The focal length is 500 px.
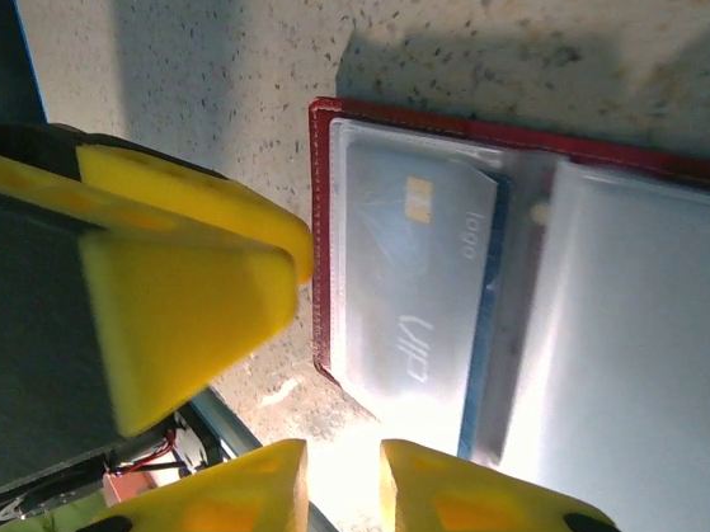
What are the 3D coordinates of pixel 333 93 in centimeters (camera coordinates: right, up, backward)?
(-0.7, 5.3, -15.4)

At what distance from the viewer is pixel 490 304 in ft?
0.39

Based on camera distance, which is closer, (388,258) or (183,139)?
(388,258)

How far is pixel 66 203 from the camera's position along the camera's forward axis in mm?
80

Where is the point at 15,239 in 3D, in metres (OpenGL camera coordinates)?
(-0.049, 0.004, -0.070)

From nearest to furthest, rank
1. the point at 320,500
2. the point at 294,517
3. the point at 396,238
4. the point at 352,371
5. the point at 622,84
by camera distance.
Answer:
the point at 294,517, the point at 622,84, the point at 396,238, the point at 352,371, the point at 320,500

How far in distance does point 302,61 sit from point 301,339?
11.3 cm

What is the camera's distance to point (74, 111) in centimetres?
41.0

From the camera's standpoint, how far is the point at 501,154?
107 millimetres

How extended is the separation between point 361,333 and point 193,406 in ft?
0.91

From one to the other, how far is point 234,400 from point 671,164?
27.6 cm

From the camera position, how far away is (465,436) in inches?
5.40

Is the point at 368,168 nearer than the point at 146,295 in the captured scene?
No

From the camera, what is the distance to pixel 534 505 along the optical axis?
0.212ft

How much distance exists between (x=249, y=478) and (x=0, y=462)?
0.04 meters

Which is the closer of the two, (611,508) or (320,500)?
(611,508)

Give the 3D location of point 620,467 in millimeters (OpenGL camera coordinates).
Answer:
(55, -42, -104)

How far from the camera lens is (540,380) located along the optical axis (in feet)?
0.37

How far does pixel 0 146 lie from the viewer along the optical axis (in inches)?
4.65

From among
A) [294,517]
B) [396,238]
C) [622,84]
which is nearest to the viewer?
[294,517]

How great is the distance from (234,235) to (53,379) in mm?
39

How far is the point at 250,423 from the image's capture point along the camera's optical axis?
296 mm

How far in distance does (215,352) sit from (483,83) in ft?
0.27
